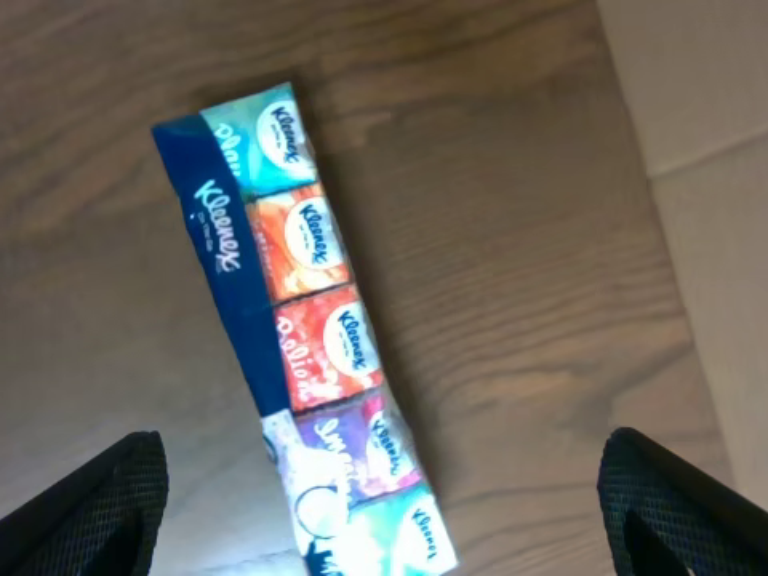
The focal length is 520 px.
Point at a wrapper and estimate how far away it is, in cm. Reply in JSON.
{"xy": [370, 530], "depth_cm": 25.5}
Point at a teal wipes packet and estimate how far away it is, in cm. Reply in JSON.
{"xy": [253, 122], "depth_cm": 25.3}
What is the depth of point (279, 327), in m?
0.249
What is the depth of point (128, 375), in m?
0.296
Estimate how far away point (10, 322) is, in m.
0.289
